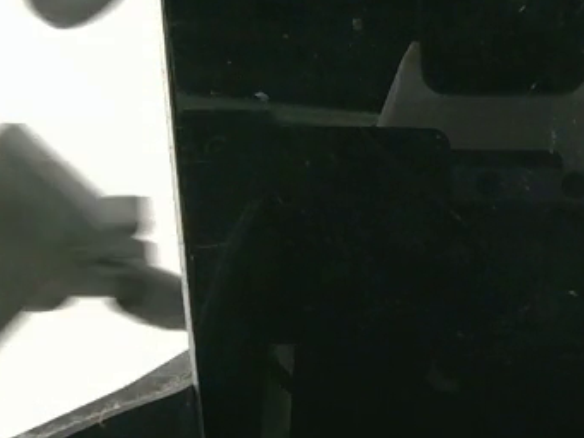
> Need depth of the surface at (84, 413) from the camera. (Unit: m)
Around 0.105 metres.
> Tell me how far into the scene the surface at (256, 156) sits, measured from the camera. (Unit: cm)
Somewhere near 9.7 centimetres.
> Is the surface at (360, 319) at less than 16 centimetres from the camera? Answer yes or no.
Yes.
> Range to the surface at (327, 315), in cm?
The camera is 9.9 centimetres from the surface at (327, 315).
